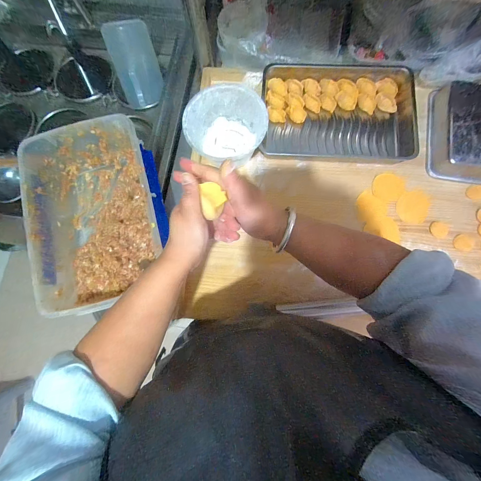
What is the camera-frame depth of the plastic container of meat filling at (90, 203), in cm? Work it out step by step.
Edge pixels: (70, 124), (106, 309)
Real size across the view: about 40.8 cm
Size in the image = sqrt((106 - 70)^2 + (309 - 124)^2) = 188 px
Focal length: about 220 px
Depth = focal length * real size / size in the image = 220 * 40.8 / 188 = 47.7 cm
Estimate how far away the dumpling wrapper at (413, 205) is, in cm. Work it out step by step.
Edge pixels: (395, 206), (429, 206)
Real size across the view: about 7.2 cm
Size in the image = 429 - 395 = 34 px
Depth = focal length * real size / size in the image = 220 * 7.2 / 34 = 46.6 cm
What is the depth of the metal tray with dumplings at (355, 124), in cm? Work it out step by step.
Edge pixels: (261, 96), (416, 97)
Real size across the view: about 35.8 cm
Size in the image = sqrt((416 - 261)^2 + (97 - 96)^2) = 155 px
Depth = focal length * real size / size in the image = 220 * 35.8 / 155 = 50.8 cm
